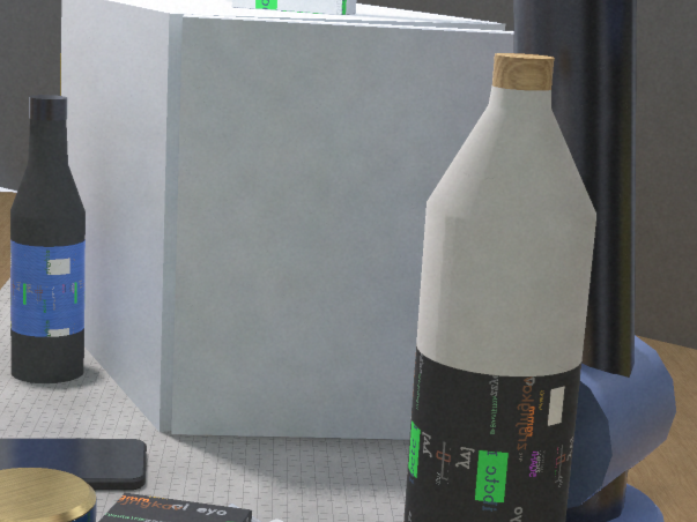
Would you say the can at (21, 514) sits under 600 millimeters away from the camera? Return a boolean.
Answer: false
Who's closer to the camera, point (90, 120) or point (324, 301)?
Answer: Point (324, 301) is closest.
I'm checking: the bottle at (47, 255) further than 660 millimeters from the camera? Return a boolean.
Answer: true
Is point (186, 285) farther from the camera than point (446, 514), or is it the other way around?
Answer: Point (186, 285), by depth.
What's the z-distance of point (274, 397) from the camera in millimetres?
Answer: Roughly 970 millimeters.
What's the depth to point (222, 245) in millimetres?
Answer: The depth is 939 millimeters.
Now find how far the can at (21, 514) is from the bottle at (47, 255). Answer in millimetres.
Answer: ~340 millimeters
